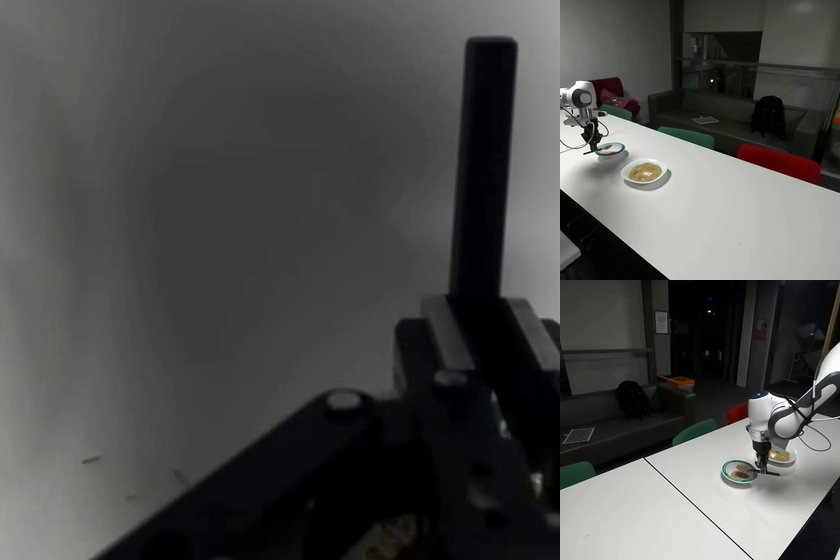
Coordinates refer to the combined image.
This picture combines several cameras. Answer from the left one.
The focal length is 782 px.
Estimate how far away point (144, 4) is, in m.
0.264
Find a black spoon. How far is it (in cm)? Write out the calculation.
Pixel: (486, 170)
Endpoints: (474, 301), (492, 37)
Apparent size = √((492 − 474)² + (301 − 37)²) = 265 px
True size ≈ 5.4 cm
Distance = focal length × true size ÷ apparent size = 782 × 5.4 ÷ 265 = 15.9 cm
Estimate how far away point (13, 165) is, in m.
0.279
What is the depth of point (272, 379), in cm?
28.7
